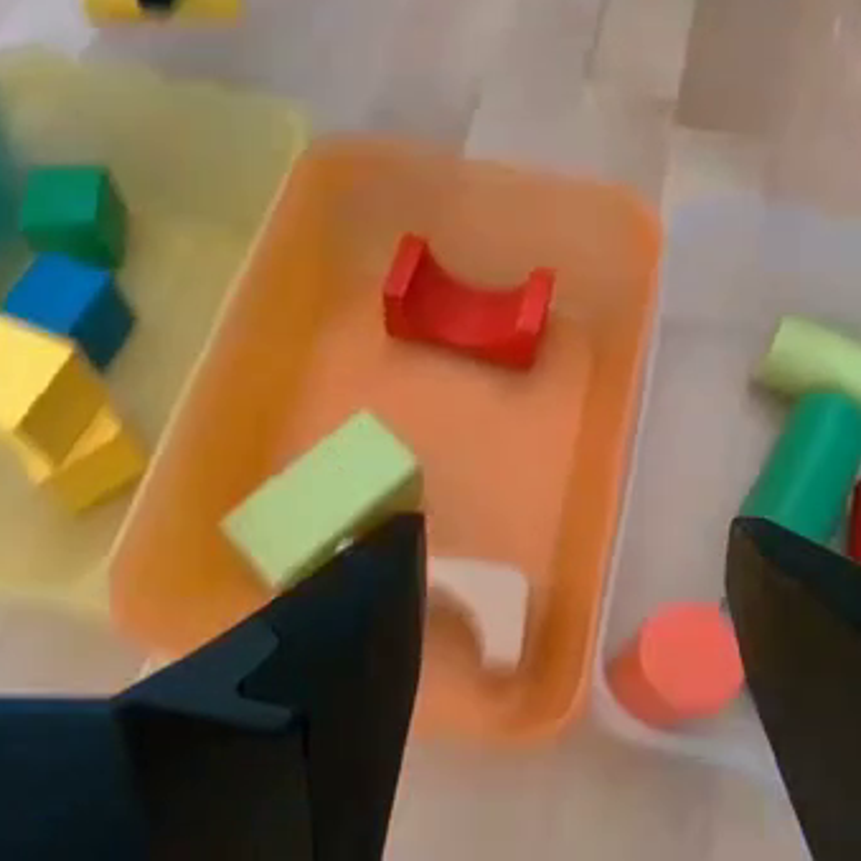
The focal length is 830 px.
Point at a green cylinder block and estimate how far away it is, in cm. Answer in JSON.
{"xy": [811, 468], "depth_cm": 28.0}
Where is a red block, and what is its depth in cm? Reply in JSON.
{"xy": [483, 323], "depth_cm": 31.8}
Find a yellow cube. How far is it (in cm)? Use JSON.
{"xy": [21, 387], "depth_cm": 24.0}
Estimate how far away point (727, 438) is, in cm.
31.6
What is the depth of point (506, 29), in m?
0.42
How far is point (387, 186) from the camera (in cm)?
30.4
